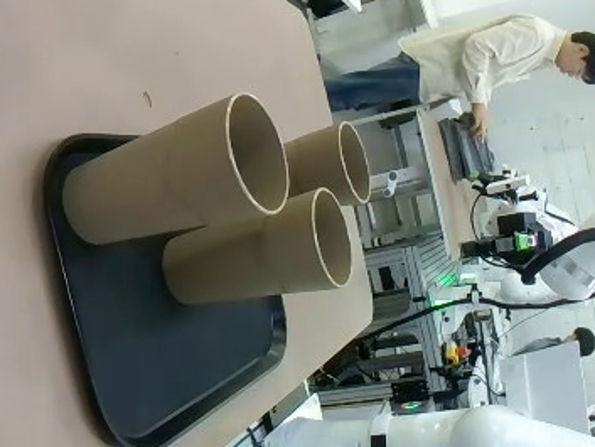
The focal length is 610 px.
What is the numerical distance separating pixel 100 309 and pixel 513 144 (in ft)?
15.155

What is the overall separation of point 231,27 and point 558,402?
6.510 ft

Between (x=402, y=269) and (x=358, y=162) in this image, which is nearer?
(x=358, y=162)

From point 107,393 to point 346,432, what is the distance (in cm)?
59.3

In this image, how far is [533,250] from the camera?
0.900 m

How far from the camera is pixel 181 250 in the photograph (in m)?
0.536

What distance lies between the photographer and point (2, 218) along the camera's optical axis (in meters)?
0.388

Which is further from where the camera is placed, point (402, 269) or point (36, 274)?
point (402, 269)

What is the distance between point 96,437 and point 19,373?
86 millimetres

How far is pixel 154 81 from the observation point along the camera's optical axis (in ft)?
1.956

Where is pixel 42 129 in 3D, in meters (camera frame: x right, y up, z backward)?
(-0.195, 0.076, -0.442)

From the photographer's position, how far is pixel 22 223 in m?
0.405

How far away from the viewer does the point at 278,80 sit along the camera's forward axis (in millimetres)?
908

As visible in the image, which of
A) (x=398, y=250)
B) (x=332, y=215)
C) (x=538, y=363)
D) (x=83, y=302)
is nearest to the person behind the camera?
(x=83, y=302)

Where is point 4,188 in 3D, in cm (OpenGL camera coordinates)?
(-20.5, 2.9, -39.5)

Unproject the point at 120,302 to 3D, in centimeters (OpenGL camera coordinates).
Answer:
(-14.4, -6.2, -47.9)

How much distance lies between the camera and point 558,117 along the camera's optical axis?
14.544 feet

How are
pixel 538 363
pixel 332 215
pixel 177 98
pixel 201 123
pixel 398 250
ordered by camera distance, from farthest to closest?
pixel 398 250
pixel 538 363
pixel 177 98
pixel 332 215
pixel 201 123

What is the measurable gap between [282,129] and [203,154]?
1.649 ft

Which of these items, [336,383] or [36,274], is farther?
[336,383]

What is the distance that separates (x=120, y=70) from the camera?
21.55 inches

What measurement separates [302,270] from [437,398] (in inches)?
84.08

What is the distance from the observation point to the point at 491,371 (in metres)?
2.618
